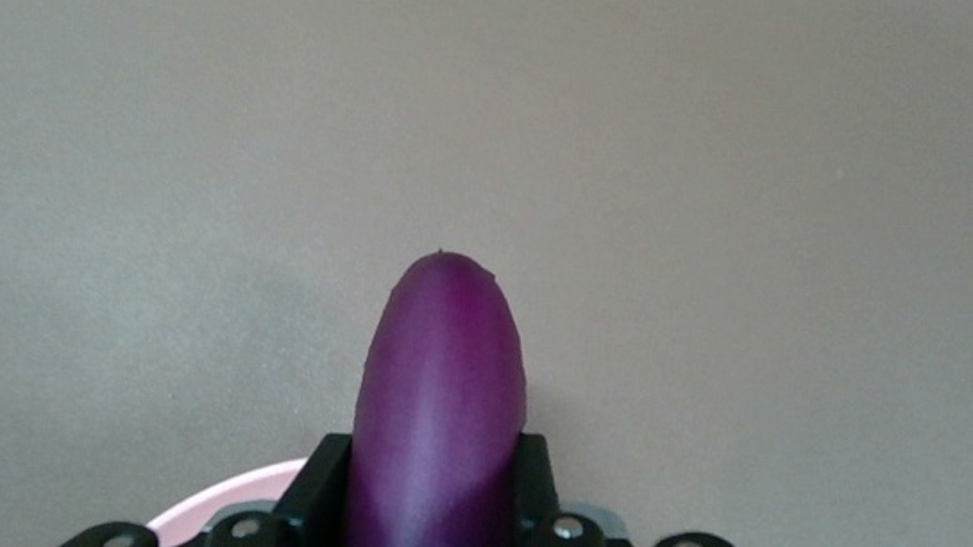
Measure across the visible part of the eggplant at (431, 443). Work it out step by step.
Real span: about 3.3 cm
Edges: (352, 435), (514, 452)
Span in pixels = sqrt((514 - 352)^2 + (452 - 435)^2) = 163 px
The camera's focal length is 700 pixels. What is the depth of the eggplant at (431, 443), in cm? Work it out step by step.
Depth = focal length * real span / span in pixels = 700 * 3.3 / 163 = 14.2 cm
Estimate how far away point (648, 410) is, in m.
0.247
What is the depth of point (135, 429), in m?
0.232
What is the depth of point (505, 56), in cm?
29.3
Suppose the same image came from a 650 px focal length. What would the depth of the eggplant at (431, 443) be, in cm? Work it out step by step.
Depth = focal length * real span / span in pixels = 650 * 3.3 / 163 = 13.2 cm
